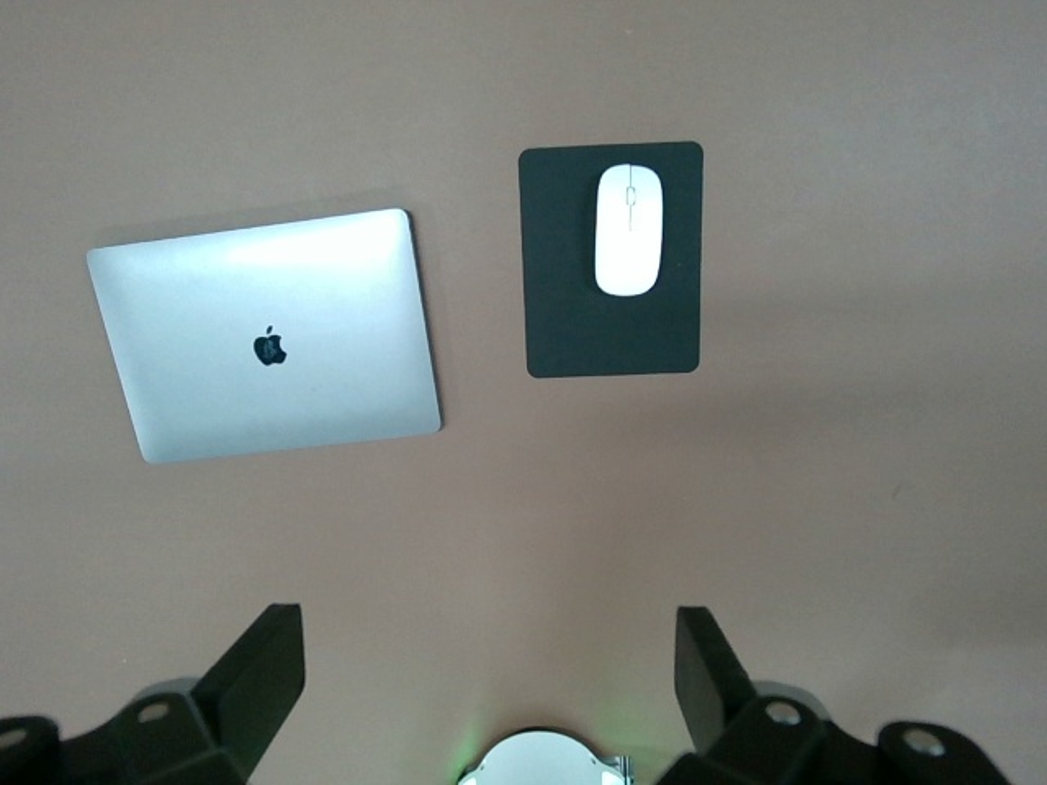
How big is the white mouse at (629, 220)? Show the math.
Actual span ~ 11.3 cm
Opposite edges: (629, 164), (629, 295)
Apparent span = 295 - 164 = 131 px
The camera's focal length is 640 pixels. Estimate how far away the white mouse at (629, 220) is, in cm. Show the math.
Depth = focal length * actual span / apparent span = 640 * 11.3 / 131 = 55.2 cm
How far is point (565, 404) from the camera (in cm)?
62.1
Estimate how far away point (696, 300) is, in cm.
59.3
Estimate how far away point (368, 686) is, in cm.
70.3
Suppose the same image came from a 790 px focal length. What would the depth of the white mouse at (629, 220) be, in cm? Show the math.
Depth = focal length * actual span / apparent span = 790 * 11.3 / 131 = 68.1 cm
